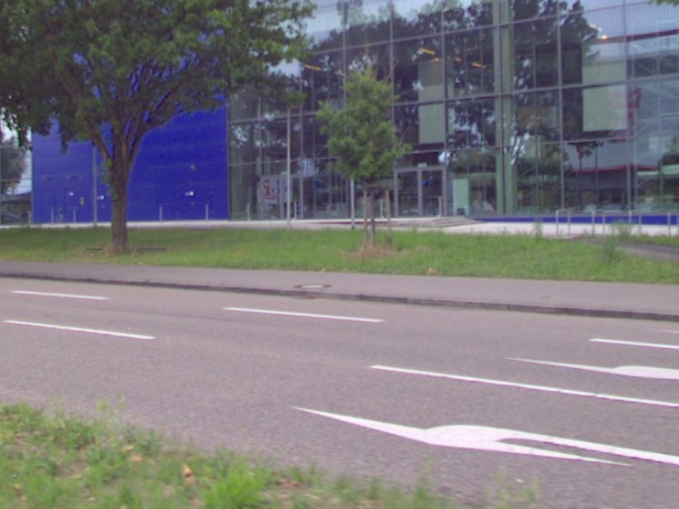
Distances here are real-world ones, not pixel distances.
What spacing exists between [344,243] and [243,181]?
41.1 meters

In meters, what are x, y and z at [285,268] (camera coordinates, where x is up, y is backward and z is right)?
(-0.33, -22.83, -1.38)

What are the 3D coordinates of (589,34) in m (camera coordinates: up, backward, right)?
(12.54, -53.91, 14.54)

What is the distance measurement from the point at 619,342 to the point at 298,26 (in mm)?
21721

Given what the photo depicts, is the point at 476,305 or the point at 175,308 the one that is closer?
the point at 175,308

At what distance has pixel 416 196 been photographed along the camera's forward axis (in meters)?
42.1

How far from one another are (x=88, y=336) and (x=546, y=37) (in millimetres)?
47624

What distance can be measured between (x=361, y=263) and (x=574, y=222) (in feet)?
59.1

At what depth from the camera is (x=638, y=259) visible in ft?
69.5

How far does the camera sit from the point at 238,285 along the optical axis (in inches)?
781

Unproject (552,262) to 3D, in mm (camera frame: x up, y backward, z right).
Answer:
(-144, -20093, 4530)

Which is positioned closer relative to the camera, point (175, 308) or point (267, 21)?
point (175, 308)

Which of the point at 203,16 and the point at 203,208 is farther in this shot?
the point at 203,208

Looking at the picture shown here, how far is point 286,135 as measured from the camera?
66.7m

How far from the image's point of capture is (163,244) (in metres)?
32.4

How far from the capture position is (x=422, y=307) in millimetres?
16451

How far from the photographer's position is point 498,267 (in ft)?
68.5

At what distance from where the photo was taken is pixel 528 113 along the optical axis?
2073 inches

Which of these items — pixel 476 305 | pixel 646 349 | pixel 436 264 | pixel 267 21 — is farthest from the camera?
pixel 267 21

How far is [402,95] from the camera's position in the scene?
23946mm

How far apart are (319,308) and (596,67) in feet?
140

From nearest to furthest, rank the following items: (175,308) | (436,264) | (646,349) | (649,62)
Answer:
(646,349)
(175,308)
(436,264)
(649,62)

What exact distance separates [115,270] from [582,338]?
53.4 feet
